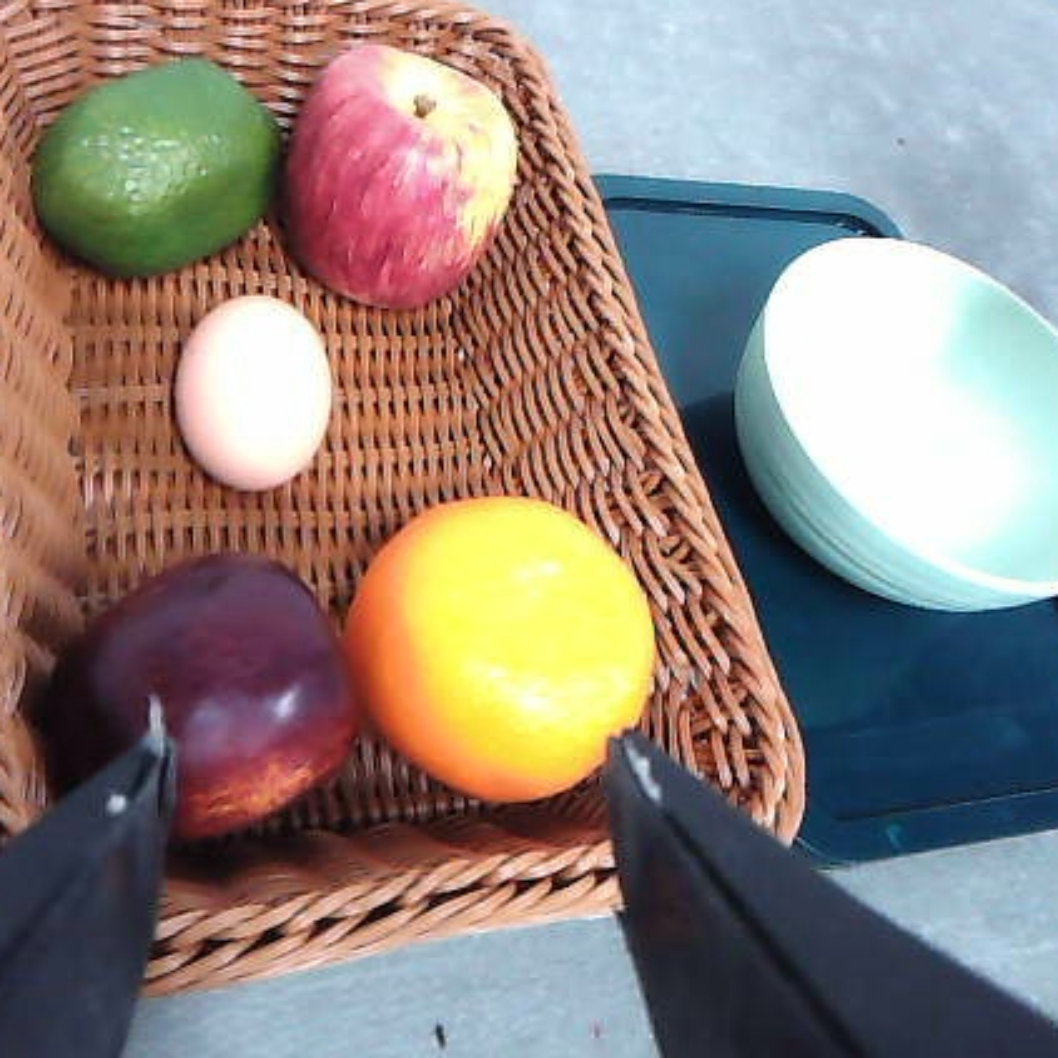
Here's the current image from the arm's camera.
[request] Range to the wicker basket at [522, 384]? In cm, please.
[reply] 36.4 centimetres
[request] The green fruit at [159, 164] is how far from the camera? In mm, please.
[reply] 322 millimetres
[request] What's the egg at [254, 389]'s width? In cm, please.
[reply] 4.4 centimetres
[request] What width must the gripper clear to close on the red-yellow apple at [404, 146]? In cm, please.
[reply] 6.8 centimetres
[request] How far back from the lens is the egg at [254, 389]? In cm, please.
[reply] 30.9 centimetres
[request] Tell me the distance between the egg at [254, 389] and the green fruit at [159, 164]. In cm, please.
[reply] 7.2 centimetres
